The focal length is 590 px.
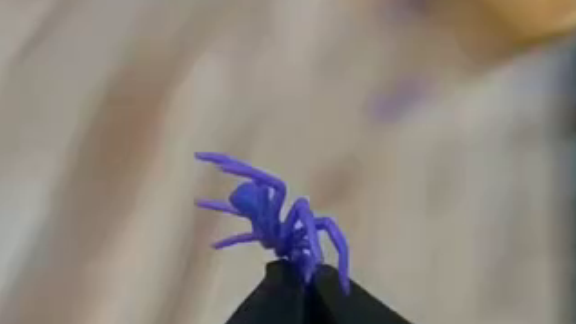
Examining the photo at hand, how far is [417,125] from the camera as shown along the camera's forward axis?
433 millimetres

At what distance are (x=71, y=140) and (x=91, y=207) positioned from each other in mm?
34

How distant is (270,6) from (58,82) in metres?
0.157

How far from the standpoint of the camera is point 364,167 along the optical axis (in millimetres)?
388

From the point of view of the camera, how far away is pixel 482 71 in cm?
50.7

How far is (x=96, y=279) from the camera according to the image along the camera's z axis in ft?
0.860

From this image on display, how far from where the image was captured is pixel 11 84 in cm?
27.0

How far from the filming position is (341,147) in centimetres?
38.1

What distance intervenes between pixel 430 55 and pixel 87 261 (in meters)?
0.318

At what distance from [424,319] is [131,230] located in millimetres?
200

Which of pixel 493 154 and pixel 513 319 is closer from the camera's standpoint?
pixel 513 319

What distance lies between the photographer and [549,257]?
0.477m

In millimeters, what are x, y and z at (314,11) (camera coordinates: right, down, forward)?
(17, -102, 409)

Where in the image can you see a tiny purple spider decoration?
[270,216]

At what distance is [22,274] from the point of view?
245 millimetres

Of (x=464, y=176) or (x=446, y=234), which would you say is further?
(x=464, y=176)

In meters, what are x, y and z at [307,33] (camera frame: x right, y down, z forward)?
(0.012, -0.085, 0.398)

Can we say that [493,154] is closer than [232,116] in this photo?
No
